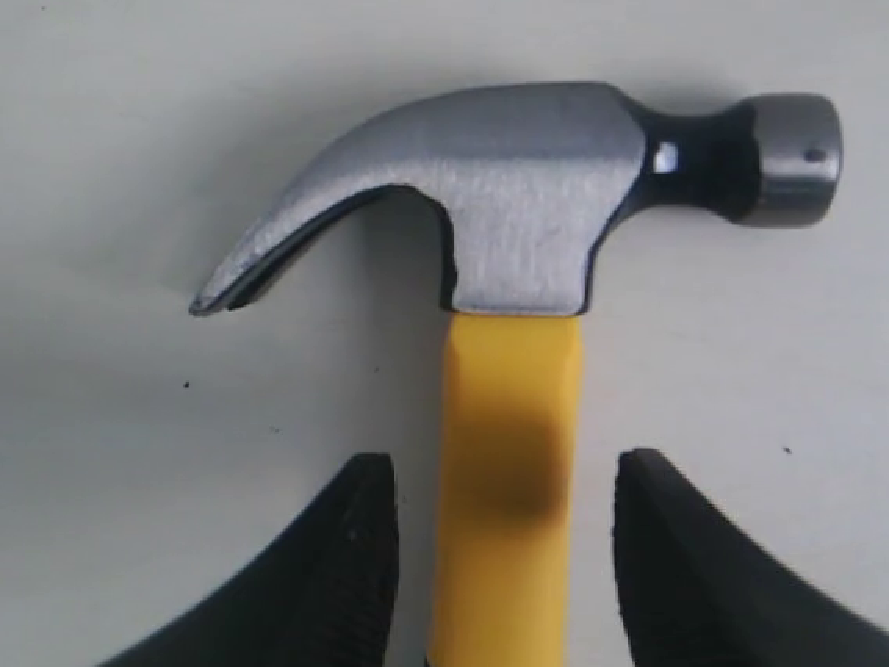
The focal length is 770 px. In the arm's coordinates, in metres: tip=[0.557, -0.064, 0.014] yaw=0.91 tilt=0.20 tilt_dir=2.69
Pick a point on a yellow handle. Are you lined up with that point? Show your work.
Yellow handle: at (509, 481)
Spot straight below the gripper: (508, 496)
Gap right in the picture ≈ 0.000 m
Gap up in the picture ≈ 0.002 m
Picture right, in the arm's axes = (cos(yaw), sin(yaw)) = (cos(0.91), sin(0.91)) = (0.614, 0.790)
Picture up, in the arm's axes = (-sin(yaw), cos(yaw)) = (-0.790, 0.614)
Move = gap right × picture right + gap up × picture up = 0.000 × (0.614, 0.790) + 0.002 × (-0.790, 0.614) = (-0.002, 0.001) m
New position = tip + move = (0.557, -0.064) + (-0.002, 0.001) = (0.555, -0.063) m
Distance to move = √((-0.002)² + 0.001²) = 0.002 m
Lined up (within 0.02 m)? 0.002 < 0.02, so yes
